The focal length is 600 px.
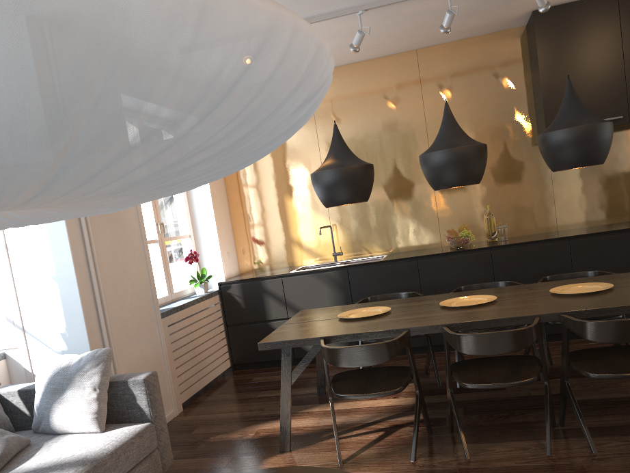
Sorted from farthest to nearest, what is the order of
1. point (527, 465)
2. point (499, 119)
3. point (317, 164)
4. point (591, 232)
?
point (317, 164), point (499, 119), point (591, 232), point (527, 465)

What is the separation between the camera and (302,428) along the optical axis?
3907 millimetres

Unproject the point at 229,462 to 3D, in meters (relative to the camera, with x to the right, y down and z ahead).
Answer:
(-0.51, 1.35, 3.51)

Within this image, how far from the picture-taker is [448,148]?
11.8 ft

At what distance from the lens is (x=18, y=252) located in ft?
12.4

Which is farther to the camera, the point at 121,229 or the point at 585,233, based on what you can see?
the point at 585,233

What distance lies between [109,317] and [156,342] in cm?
63

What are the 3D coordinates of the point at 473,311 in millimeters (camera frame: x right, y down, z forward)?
(932, 440, 3541)

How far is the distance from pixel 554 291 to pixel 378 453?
1471 mm

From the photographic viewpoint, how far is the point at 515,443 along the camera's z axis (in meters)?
3.20

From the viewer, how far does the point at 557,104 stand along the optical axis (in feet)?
17.2

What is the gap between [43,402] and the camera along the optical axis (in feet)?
10.3

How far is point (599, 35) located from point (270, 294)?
140 inches

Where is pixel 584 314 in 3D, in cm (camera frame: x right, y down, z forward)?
(140, 40, 315)

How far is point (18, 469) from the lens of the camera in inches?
104

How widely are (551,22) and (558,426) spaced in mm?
3464

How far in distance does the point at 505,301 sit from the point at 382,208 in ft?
8.30

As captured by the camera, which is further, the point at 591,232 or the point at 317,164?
the point at 317,164

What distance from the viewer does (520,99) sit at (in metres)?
5.76

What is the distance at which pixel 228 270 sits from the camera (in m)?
6.17

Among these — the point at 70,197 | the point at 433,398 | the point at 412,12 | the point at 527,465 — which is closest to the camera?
the point at 70,197

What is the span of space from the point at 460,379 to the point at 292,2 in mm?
2668

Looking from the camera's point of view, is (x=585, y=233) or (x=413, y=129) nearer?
(x=585, y=233)
